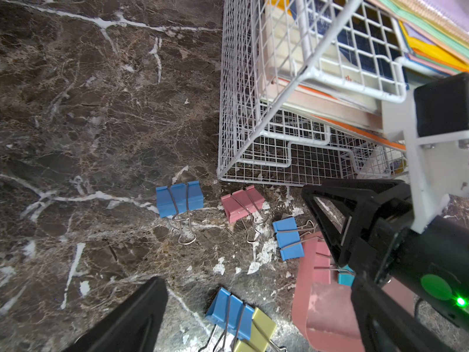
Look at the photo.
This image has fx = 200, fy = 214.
Query: depth of the blue binder clip near (178, 198)
Result: roughly 22.4 cm
Query: Could you work out how far sideways the hand has to go to line up with the pink clip near (239, 202)?
Result: left 2.6 cm
Query: Tell me whether the blue binder clip near (178, 198) sits left of the fingers.
Result: yes
Query: From the tips of the fingers, how far forward along the approach axis is the pink clip near (239, 202)?
Result: roughly 14.9 cm
